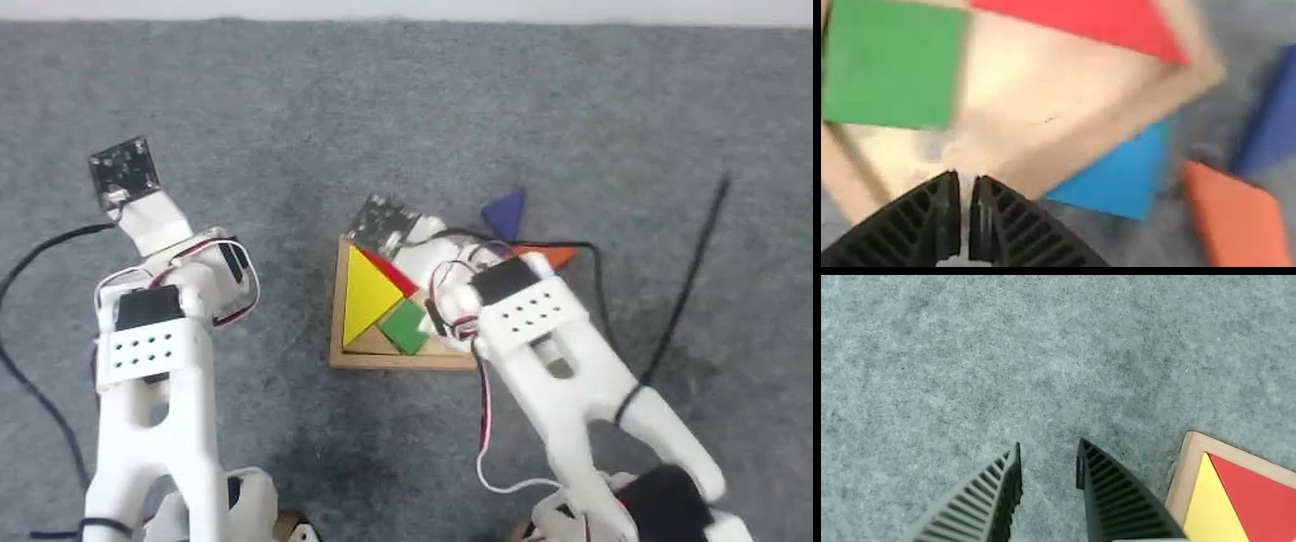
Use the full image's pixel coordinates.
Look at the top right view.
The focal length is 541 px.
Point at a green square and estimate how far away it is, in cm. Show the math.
Pixel: (891, 60)
Opposite edges: (879, 126), (899, 0)
Size in pixels = sqrt((899 - 879)^2 + (126 - 0)^2) = 128 px
Physical size ≈ 3.6 cm
Distance = focal length * physical size / size in pixels = 541 * 3.6 / 128 = 15.2 cm
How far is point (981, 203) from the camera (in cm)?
12.0
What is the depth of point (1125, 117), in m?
0.168
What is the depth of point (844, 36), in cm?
14.9
